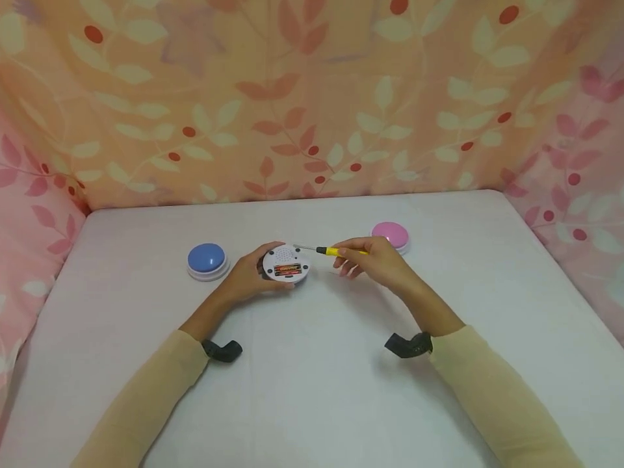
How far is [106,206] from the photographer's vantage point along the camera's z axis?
69.1 centimetres

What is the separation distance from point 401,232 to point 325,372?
0.338m

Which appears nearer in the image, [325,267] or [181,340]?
[181,340]

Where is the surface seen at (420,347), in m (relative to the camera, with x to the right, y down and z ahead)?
(0.145, 0.171, 0.431)

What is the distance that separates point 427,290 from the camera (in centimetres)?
45.2

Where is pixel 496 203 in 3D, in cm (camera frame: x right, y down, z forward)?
(43.1, -7.9, 77.4)

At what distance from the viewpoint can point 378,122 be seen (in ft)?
1.991

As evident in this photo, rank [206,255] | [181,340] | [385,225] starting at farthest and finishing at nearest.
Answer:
[385,225] → [206,255] → [181,340]

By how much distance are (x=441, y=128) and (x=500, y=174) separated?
10.16 inches

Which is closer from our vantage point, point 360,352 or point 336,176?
point 360,352

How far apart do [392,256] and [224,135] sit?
395mm

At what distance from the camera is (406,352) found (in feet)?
1.416

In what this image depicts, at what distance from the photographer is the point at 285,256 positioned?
57.9 centimetres

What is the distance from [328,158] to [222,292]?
384mm

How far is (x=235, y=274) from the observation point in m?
0.514

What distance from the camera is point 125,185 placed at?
0.646 metres

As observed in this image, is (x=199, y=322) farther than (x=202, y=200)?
No

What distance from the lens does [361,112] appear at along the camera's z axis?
0.586 m

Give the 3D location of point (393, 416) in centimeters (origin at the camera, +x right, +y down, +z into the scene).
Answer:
(11.0, 28.0, 43.4)

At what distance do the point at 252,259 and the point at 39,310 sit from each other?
0.415m

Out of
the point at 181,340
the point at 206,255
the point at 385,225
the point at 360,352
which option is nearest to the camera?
the point at 181,340

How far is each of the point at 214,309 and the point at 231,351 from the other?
78 mm

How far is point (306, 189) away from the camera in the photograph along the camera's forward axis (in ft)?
2.398
